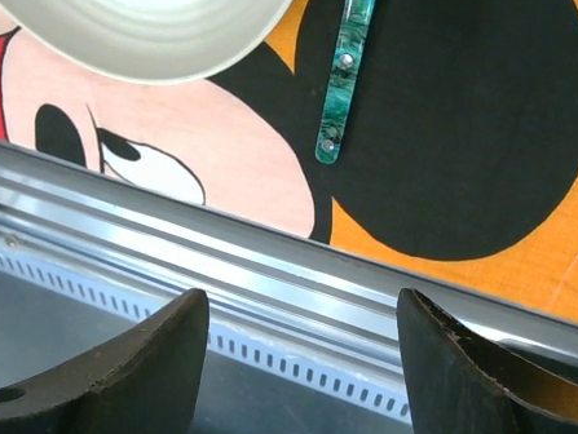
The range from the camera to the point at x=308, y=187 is 28 cm.
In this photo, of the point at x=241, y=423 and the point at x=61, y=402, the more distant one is the point at x=241, y=423.
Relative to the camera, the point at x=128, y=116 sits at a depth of 30 cm.
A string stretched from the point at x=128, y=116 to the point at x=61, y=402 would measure 25 cm.
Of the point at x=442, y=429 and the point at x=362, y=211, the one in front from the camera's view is the point at x=442, y=429.
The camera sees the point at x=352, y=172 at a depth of 26 cm.
